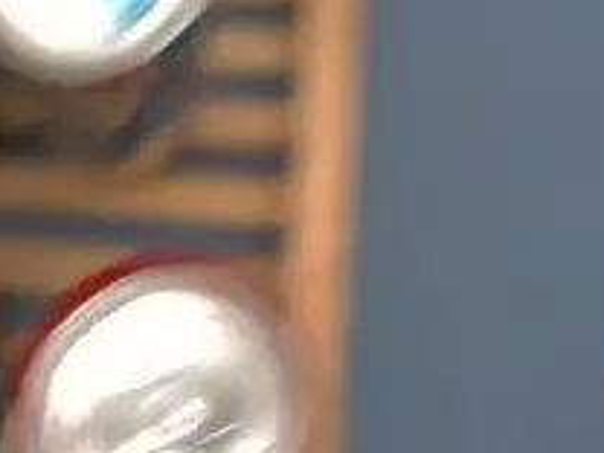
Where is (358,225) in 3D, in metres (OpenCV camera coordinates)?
(0.018, -0.001, 0.311)

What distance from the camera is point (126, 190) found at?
298mm

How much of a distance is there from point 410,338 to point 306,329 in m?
0.047

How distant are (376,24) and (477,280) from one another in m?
0.093

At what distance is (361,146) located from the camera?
1.034ft

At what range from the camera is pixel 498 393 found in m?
0.313

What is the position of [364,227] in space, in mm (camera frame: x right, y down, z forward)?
(20, 0, 312)

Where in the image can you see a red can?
(158, 407)

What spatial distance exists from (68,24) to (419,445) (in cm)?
19.8

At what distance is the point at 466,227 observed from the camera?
1.048ft

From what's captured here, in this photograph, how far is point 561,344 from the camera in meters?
0.321

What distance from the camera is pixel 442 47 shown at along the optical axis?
0.327 metres

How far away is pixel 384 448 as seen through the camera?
30.3 centimetres

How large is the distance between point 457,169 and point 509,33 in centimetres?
5.3

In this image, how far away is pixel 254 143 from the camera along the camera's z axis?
305mm
